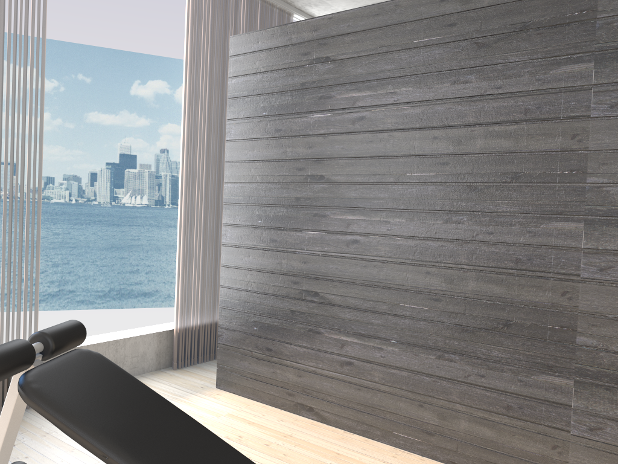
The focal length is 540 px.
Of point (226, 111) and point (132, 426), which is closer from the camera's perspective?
point (132, 426)

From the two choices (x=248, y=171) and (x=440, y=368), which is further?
(x=248, y=171)

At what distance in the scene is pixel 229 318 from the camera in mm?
3229

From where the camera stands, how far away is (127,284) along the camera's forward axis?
30975mm

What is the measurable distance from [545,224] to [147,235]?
30934mm

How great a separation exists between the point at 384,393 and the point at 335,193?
1.02 meters

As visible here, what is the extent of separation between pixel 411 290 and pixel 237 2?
102 inches

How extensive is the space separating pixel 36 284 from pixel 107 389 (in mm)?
1696

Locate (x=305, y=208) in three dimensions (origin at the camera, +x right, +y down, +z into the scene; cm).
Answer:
(-2, -13, 289)

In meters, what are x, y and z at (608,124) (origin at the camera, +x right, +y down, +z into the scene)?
(1.14, -0.41, 2.03)

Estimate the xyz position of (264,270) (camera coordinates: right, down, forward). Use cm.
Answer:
(-25, 22, 307)

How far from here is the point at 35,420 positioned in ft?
8.84

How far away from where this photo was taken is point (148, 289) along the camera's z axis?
31.4 meters

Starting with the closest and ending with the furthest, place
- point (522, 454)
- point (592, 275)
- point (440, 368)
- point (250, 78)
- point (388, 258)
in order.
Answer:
point (592, 275) → point (522, 454) → point (440, 368) → point (388, 258) → point (250, 78)

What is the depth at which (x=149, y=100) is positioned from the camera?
3097cm

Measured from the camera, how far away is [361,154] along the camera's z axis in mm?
2677

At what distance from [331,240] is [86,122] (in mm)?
30271

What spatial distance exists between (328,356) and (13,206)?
3023 cm

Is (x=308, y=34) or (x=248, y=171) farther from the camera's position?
(x=248, y=171)

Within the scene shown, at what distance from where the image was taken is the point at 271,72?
3.03 m

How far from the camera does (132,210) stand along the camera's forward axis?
3087cm

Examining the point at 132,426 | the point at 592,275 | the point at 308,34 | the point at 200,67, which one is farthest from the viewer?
the point at 200,67

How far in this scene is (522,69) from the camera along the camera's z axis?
2216mm
